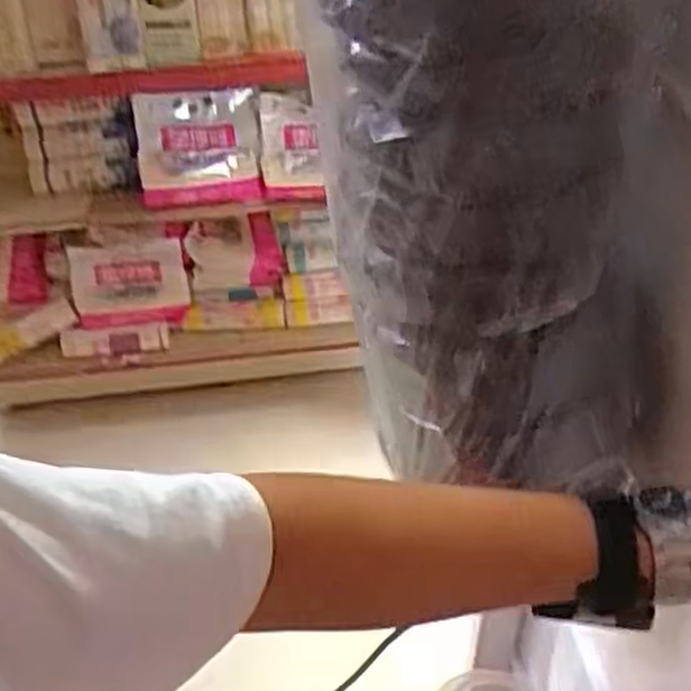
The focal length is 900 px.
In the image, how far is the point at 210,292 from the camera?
2.124 meters

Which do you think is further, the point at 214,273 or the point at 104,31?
the point at 214,273

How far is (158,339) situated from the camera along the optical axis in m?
2.078

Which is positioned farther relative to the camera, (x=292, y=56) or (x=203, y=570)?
(x=292, y=56)

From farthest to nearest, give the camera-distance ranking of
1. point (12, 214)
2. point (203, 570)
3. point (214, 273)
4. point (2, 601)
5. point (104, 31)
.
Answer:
point (214, 273)
point (12, 214)
point (104, 31)
point (203, 570)
point (2, 601)

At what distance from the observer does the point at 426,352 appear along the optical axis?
24.42 inches

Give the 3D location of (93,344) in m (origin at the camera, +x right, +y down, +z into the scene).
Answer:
(-0.579, -0.001, 2.092)

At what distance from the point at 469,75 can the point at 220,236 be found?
1516mm

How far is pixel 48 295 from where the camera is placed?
2.015m

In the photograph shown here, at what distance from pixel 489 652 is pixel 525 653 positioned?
0.055 meters

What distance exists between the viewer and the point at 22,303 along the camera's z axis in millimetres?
2023

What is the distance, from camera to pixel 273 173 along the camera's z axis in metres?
1.874

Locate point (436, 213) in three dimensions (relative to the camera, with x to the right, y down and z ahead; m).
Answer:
(0.057, -0.082, 0.567)

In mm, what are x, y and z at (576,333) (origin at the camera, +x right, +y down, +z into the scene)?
(163, -8, 637)

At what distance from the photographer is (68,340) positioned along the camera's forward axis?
6.858 feet

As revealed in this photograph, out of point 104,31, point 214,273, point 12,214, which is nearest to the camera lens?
point 104,31

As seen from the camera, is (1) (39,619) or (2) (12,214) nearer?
(1) (39,619)

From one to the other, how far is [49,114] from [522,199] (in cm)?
143.4

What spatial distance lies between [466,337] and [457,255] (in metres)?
0.057

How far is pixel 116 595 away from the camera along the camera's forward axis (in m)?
0.368

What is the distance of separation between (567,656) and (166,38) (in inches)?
47.28

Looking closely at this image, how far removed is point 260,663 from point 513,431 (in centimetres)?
83.9

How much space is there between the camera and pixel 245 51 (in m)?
1.674
